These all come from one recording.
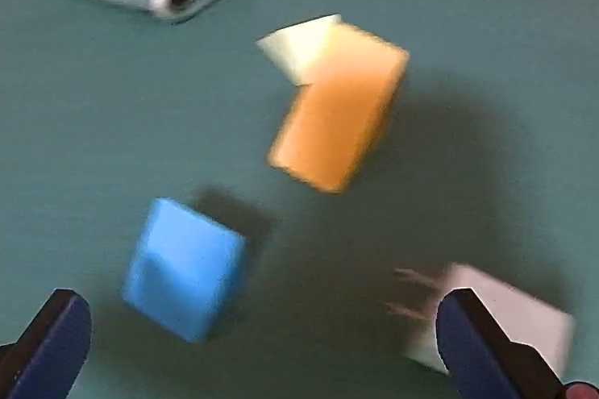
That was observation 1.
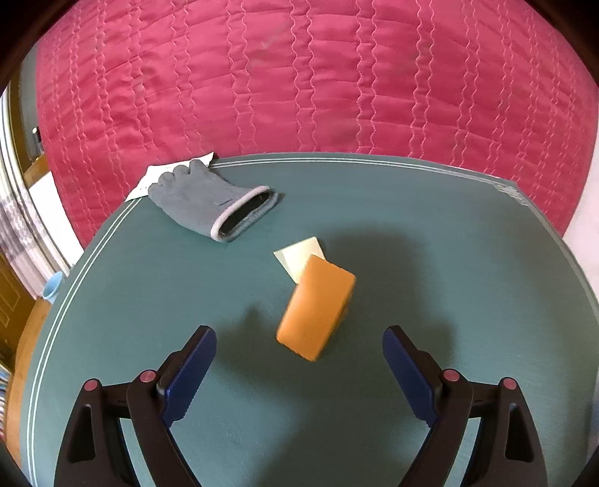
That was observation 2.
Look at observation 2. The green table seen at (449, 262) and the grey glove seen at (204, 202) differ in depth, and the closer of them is the green table.
